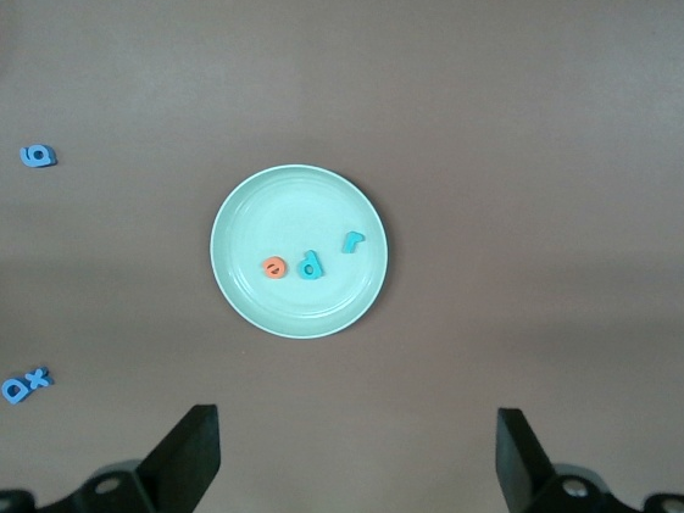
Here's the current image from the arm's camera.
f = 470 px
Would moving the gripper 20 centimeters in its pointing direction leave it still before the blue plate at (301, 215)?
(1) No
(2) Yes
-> 2
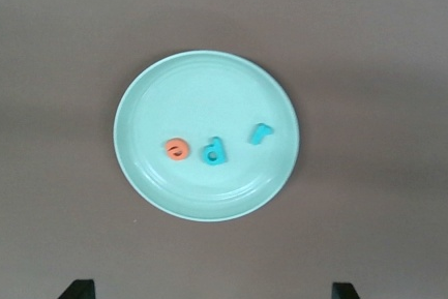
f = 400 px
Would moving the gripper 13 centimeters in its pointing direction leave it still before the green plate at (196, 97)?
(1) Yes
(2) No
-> 1
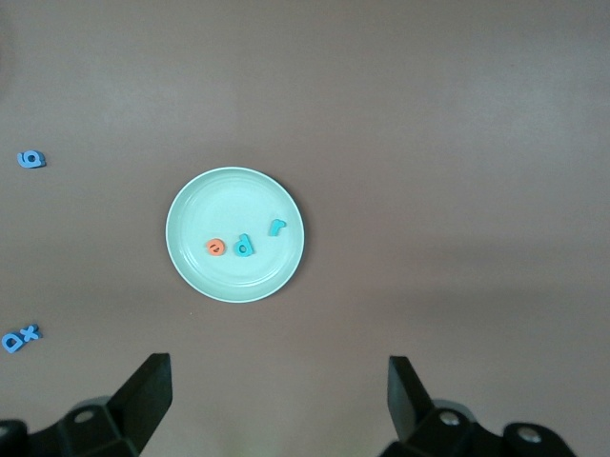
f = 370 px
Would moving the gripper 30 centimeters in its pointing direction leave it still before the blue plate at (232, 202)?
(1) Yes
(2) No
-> 1
